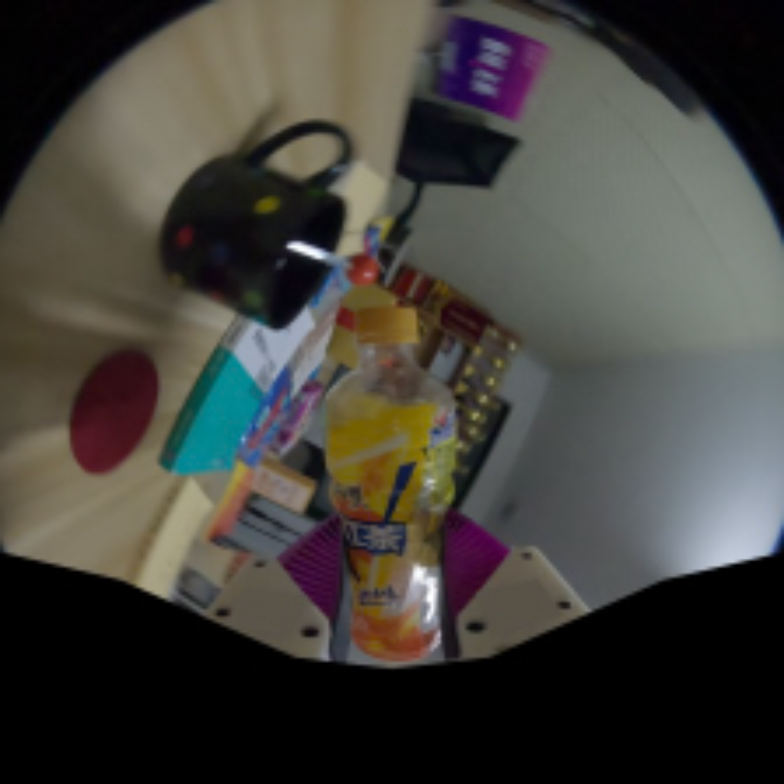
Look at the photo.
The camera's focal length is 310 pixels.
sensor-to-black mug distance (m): 0.108
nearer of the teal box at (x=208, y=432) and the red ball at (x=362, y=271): red ball
